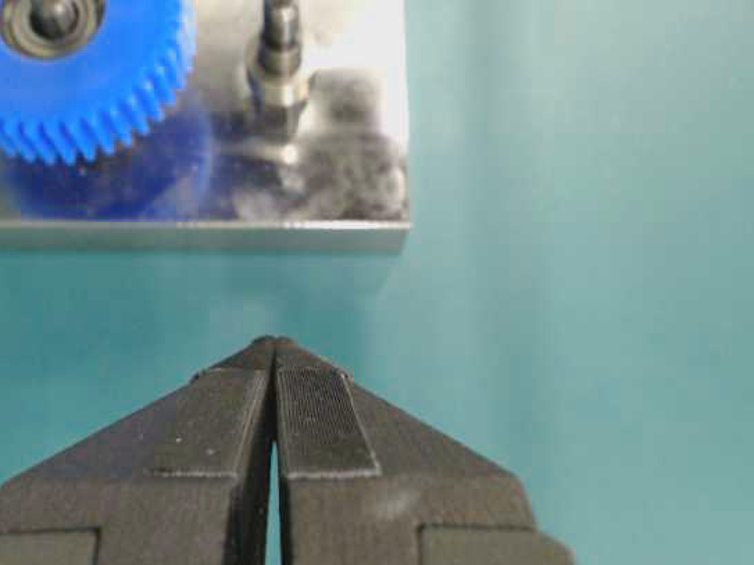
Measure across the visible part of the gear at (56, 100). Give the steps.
True size ≈ 3.8 cm
Opposite edges: (56, 32), (56, 161)
Apparent size = 161 − 32 = 129 px
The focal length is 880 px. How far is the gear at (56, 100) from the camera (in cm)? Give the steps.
Distance from the camera = focal length × true size ÷ apparent size = 880 × 3.8 ÷ 129 = 25.9 cm
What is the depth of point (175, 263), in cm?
32.1
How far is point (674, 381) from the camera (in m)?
0.31
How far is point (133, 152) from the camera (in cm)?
31.0
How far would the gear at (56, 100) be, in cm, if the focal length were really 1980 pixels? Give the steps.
Distance from the camera = focal length × true size ÷ apparent size = 1980 × 3.8 ÷ 129 = 58.3 cm
